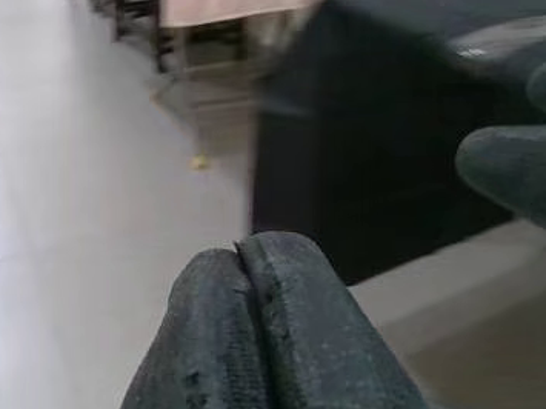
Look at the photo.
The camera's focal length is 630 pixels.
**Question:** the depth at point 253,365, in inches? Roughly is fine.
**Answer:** 3 inches.

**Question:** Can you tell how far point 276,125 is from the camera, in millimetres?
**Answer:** 843 millimetres.

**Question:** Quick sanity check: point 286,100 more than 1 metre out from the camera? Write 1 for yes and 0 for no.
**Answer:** 0

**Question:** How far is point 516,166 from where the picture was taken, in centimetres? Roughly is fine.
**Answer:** 17 centimetres.

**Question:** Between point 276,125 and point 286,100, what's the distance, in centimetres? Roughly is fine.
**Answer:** 4 centimetres.

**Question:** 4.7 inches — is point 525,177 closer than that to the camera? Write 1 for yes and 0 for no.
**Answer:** 0

